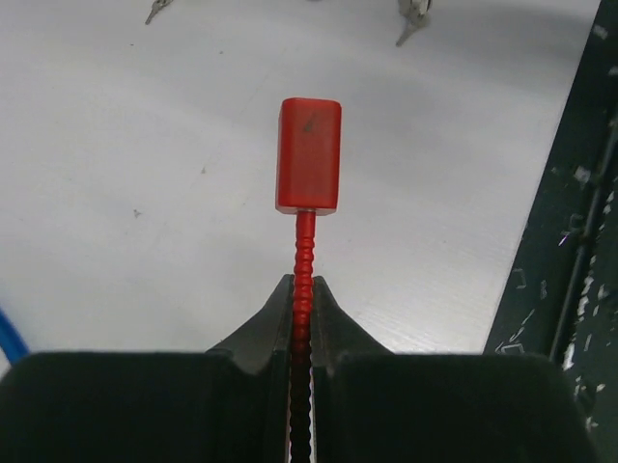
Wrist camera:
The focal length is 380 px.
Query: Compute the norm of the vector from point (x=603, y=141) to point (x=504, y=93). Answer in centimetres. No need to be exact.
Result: 9
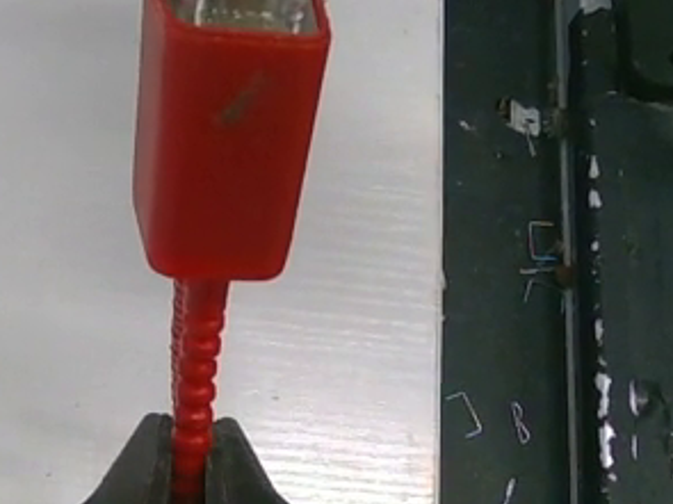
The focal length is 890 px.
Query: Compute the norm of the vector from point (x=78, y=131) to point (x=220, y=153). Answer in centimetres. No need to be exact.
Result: 18
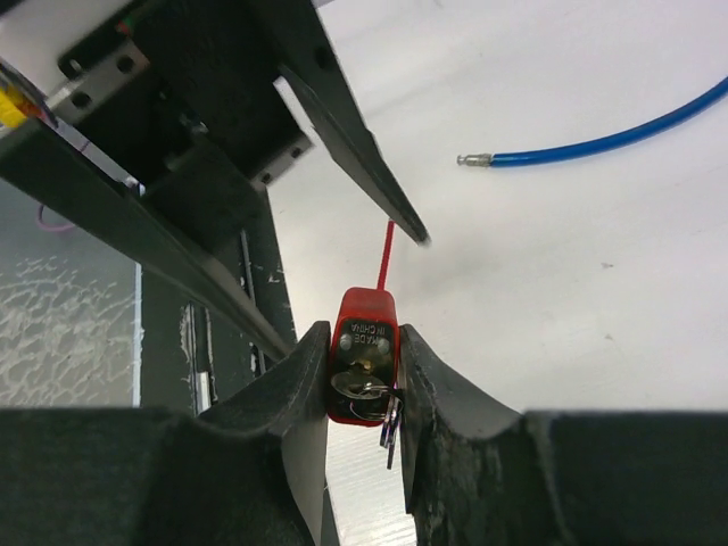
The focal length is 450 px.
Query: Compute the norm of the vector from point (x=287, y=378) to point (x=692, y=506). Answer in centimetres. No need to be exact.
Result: 8
